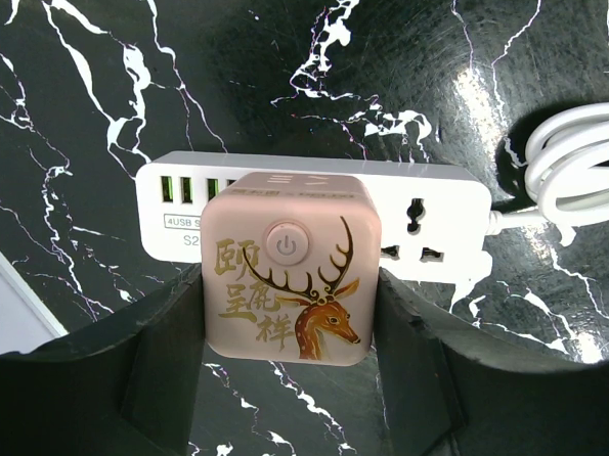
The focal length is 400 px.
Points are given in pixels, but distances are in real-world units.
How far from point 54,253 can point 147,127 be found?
0.101 meters

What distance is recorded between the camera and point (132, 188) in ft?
0.707

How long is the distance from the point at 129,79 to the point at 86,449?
0.589 feet

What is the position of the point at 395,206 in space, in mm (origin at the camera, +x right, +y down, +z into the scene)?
(39, -9, 173)

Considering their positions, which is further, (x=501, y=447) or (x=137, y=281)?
(x=137, y=281)

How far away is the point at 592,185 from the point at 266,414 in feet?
0.732

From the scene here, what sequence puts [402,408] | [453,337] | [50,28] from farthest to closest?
[50,28] > [402,408] > [453,337]

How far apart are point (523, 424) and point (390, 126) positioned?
6.18 inches

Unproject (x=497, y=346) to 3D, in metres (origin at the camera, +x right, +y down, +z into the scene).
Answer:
(0.039, 0.024, 0.080)

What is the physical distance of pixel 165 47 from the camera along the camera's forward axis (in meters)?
0.190

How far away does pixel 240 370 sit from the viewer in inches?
9.87

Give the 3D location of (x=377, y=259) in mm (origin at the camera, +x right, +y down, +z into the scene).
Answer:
(22, 10, 123)

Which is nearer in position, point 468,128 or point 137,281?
point 468,128

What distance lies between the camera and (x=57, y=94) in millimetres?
202

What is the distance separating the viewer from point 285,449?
0.887ft

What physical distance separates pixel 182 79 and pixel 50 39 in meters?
0.069

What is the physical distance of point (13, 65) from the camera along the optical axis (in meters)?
0.199

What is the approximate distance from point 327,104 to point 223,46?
0.056m

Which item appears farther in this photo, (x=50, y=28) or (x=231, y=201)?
(x=50, y=28)

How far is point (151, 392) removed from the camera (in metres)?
0.087

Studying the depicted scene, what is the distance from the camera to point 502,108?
18.5cm

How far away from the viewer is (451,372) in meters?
0.075

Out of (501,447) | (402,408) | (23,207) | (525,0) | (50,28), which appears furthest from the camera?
(23,207)
